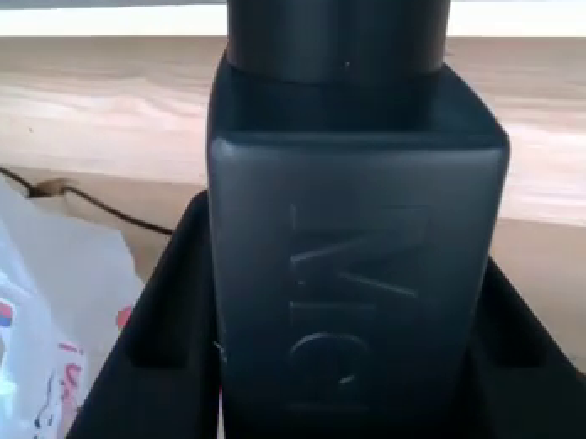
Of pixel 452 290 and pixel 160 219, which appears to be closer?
pixel 452 290

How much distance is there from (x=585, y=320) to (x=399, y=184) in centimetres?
33.1

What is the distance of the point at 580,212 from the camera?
44.4cm

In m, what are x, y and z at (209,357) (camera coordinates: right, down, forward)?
(-0.013, 0.021, 0.084)

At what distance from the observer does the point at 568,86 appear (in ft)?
1.341

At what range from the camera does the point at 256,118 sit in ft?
0.214

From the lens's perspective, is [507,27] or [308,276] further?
[507,27]

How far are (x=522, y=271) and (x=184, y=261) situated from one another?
1.124 ft

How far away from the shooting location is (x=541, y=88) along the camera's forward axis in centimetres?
41.5

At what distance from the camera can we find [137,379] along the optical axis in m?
0.077

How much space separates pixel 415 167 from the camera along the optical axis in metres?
0.063

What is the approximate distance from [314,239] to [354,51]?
24mm

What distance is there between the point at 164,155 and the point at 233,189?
1.620 feet

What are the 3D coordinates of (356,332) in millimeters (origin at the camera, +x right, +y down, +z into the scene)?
(9, 15, 75)

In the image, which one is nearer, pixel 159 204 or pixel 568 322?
pixel 568 322

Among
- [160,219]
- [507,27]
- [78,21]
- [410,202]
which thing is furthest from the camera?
[160,219]

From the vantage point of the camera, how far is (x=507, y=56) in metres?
0.414

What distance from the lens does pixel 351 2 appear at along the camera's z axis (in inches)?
2.64

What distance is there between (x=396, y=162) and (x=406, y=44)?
1.8 cm

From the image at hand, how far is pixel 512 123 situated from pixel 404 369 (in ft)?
1.306

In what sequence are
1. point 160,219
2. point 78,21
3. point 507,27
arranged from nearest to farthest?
point 507,27
point 78,21
point 160,219

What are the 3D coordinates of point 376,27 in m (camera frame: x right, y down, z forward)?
(0.010, -0.024, 0.069)

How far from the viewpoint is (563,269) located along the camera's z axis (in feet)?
1.277
